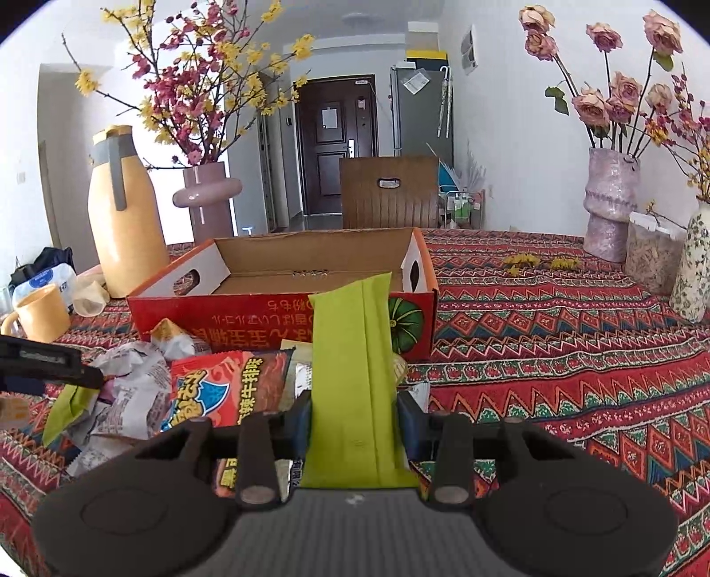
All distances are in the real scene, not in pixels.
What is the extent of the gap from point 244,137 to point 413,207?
248.3 cm

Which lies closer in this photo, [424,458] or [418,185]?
[424,458]

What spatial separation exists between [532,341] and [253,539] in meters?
0.339

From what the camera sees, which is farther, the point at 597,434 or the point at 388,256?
the point at 388,256

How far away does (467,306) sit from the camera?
0.392m

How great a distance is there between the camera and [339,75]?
142.23 inches

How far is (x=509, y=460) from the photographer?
69mm

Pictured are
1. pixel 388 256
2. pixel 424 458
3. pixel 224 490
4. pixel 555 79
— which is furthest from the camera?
pixel 555 79

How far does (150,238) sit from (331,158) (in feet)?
14.943

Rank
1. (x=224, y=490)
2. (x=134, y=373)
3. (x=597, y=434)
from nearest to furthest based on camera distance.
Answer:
(x=224, y=490)
(x=597, y=434)
(x=134, y=373)

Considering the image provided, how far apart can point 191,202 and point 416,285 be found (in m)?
0.475

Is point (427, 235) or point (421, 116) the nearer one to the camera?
point (427, 235)

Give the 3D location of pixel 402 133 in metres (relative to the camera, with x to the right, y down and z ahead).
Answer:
(0.434, -1.764, 2.735)

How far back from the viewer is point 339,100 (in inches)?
156.77

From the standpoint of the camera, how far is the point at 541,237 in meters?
0.689

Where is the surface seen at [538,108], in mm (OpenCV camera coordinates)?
(747, -868, 988)

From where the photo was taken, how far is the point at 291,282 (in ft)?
1.591

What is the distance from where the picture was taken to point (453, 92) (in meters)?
2.381

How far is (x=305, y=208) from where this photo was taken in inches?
187.66

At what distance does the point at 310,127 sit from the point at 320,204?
121.0 cm

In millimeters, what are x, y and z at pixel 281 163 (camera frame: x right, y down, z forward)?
(-913, -1910, 3625)

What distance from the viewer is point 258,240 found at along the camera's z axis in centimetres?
49.1

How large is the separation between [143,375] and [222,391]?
0.118 metres
